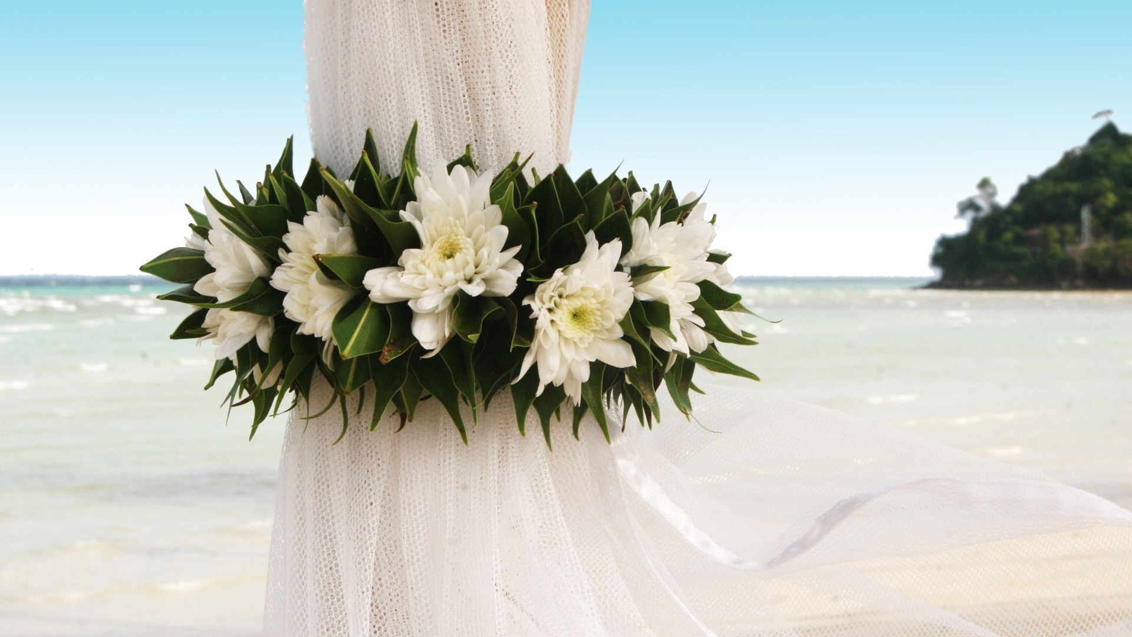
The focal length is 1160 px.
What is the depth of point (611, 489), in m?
0.833
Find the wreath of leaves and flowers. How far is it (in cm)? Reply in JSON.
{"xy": [454, 289], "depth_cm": 67.6}
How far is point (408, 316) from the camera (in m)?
0.691
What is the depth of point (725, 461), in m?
1.042
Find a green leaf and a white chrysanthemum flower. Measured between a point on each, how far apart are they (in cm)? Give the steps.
Green leaf: at (461, 371), depth: about 69.5 cm
White chrysanthemum flower: at (448, 254), depth: about 69.0 cm
Offset across the image: about 7.0 cm
Depth offset = 69.5 - 69.0 = 0.5 cm
Straight-line distance = sqrt(offset across the image^2 + depth offset^2) = sqrt(7.0^2 + 0.5^2) = 7.0 cm
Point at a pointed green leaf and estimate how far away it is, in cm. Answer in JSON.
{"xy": [441, 389], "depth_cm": 69.9}
